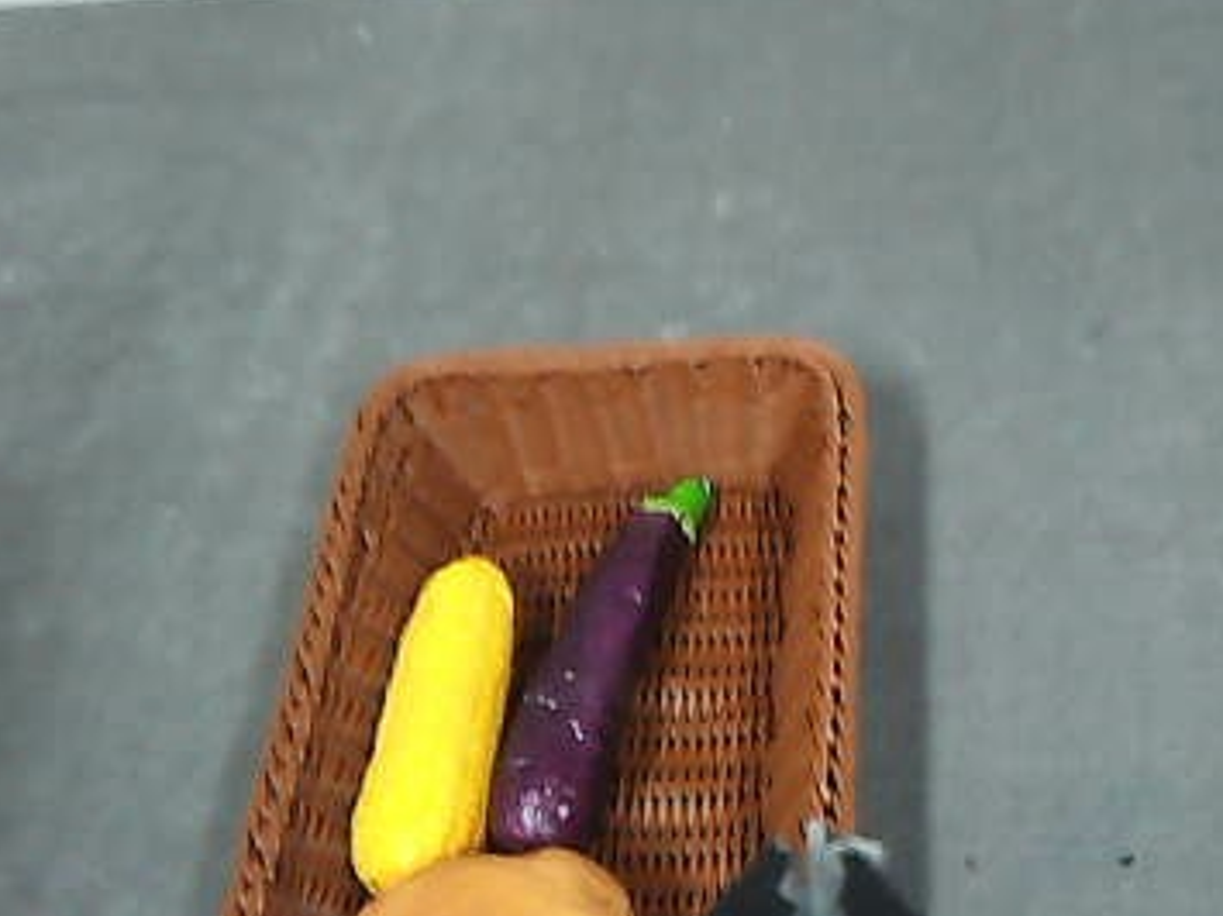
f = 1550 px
[INFO] the yellow corn cob aperture needed: 40 millimeters
[INFO] range to the eggplant: 505 millimeters
